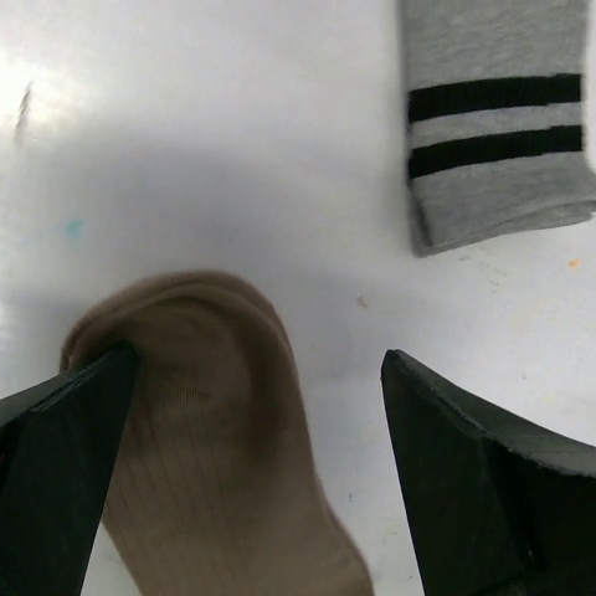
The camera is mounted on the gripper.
If a scanner swept across the photo starting from its left edge, which would it reach first, the taupe sock at <216, 509> or the light grey striped sock at <497, 164>?
(A) the taupe sock (B) the light grey striped sock
A
Sweeping a vertical line from the image's left edge toward its right, would it reach the taupe sock at <216, 509> before the light grey striped sock at <497, 164>?
(A) no (B) yes
B
Ranking the objects by how close they appear to the image's bottom edge, closest first, does the light grey striped sock at <497, 164> rank above the taupe sock at <216, 509>?
(A) yes (B) no
B
